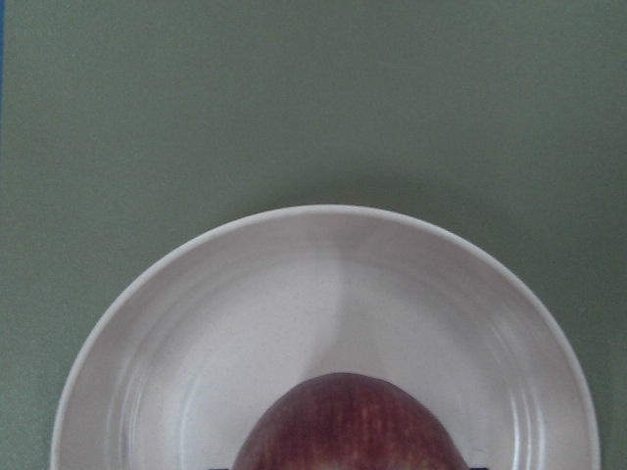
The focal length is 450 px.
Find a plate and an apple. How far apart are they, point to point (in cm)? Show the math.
Plate: pixel (333, 294), depth ≈ 18.5 cm
Apple: pixel (348, 426), depth ≈ 13.8 cm
Difference in the image plane ≈ 3.4 cm
Depth difference = 18.5 - 13.8 = 4.7 cm
Distance = √(difference in the image plane² + depth difference²) = √(3.4² + 4.7²) = 5.8 cm
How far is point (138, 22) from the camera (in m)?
0.184
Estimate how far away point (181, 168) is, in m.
0.189
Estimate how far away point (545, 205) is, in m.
0.191
